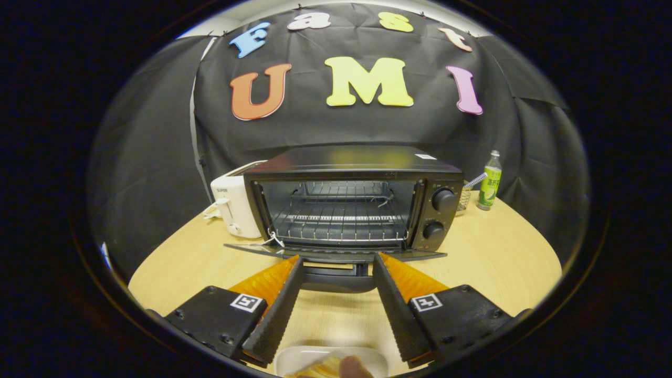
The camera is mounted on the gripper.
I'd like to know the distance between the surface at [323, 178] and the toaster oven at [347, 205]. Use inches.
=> 8.4
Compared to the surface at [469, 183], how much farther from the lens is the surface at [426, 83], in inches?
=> 5.4
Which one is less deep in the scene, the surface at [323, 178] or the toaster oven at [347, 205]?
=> surface at [323, 178]
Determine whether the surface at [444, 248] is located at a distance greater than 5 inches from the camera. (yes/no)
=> yes
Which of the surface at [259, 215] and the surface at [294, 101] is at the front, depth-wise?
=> surface at [259, 215]
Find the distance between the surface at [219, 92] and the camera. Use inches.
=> 20.7
